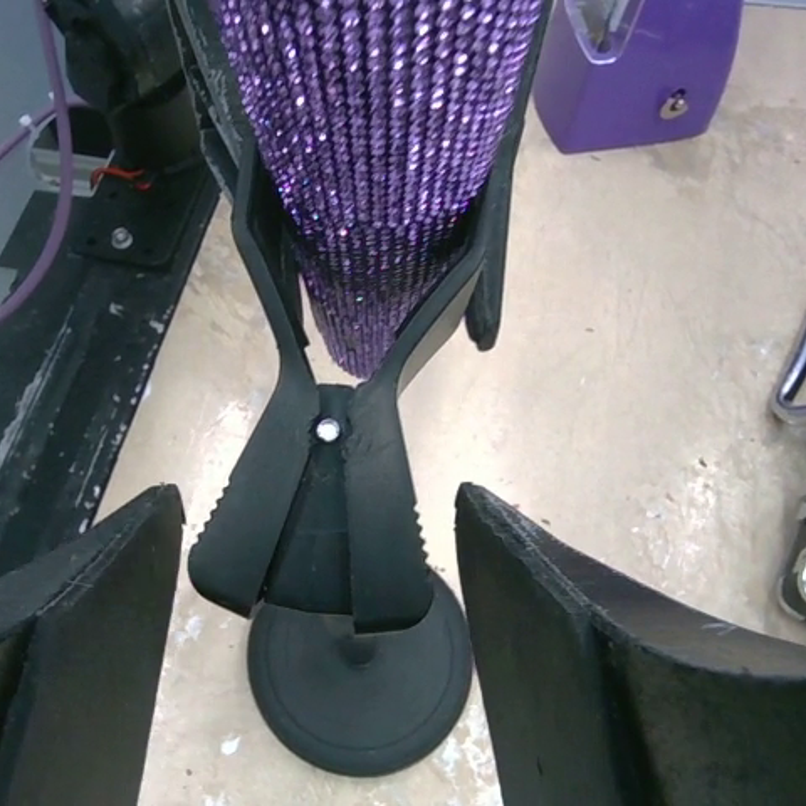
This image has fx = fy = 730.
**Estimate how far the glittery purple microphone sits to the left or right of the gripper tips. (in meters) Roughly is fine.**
Right: 0.01m.

